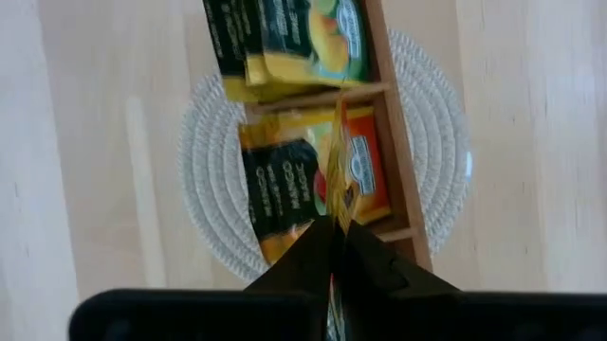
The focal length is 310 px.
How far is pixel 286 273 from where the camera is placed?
6.4 centimetres

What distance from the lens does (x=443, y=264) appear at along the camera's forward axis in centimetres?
21.8

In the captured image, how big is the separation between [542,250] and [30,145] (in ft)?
1.20

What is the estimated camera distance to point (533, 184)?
21.7cm

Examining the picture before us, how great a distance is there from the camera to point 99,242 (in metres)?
0.21

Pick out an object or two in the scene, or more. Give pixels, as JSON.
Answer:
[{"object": "orange sachet", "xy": [340, 170]}]

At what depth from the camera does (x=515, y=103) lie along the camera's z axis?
215mm

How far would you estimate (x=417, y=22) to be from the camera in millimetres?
211

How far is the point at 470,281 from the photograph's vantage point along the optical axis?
8.60 inches

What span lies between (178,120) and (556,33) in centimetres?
27.0

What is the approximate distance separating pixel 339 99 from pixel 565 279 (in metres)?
0.22

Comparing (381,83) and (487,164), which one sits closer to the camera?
(381,83)

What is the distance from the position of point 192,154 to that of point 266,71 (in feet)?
0.34

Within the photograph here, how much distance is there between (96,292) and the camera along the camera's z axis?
0.21 m

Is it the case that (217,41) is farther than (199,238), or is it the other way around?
(199,238)

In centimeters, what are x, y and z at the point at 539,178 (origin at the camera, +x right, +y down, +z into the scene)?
(16.6, 0.3, 21.7)

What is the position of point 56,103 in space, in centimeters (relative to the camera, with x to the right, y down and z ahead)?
(-17.0, -4.8, 20.6)

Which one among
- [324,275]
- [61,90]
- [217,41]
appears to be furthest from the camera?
[61,90]
